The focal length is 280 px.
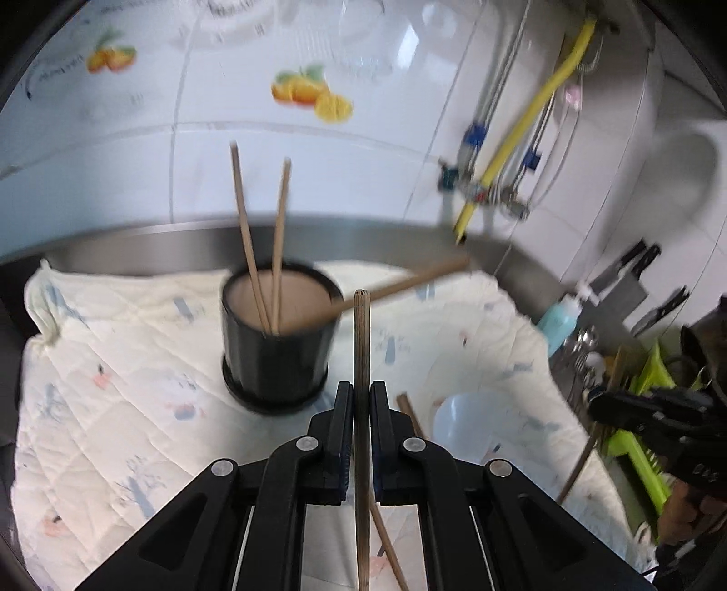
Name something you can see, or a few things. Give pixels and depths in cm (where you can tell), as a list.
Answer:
- quilted cloth (114,387)
- dark chopstick (361,346): 13.4 cm

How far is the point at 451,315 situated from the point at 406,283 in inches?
11.86

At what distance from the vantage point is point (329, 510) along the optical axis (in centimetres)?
19.6

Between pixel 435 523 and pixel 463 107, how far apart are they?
1.498 feet

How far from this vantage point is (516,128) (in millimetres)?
320

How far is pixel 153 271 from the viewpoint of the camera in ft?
0.857

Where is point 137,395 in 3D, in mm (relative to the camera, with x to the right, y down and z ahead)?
(-229, 81, 207)

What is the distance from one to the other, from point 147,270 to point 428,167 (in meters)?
0.405

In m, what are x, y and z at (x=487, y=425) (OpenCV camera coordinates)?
(0.154, 0.137, 0.308)

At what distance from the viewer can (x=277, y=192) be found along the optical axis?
0.306m

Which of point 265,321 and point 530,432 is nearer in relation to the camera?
point 265,321

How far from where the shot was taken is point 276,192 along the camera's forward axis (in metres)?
0.305

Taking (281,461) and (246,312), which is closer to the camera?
(281,461)

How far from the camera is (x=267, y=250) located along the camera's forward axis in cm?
32.5

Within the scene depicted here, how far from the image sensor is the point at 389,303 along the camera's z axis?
16.83 inches

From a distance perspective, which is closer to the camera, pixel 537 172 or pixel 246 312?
pixel 246 312

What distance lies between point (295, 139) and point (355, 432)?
303 millimetres

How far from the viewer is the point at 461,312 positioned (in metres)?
0.467
